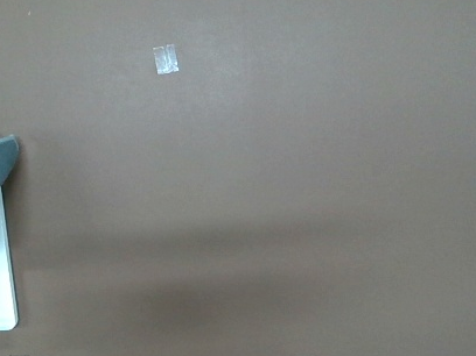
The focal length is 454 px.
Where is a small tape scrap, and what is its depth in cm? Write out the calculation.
Pixel: (164, 59)
Opposite edges: (163, 46), (168, 73)
Size in the image = sqrt((168 - 163)^2 + (73 - 46)^2) = 27 px
Physical size ≈ 3.1 cm
Depth = focal length * physical size / size in the image = 454 * 3.1 / 27 = 52.1 cm
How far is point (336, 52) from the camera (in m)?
0.503
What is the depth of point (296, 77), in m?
0.507
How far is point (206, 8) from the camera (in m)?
0.500
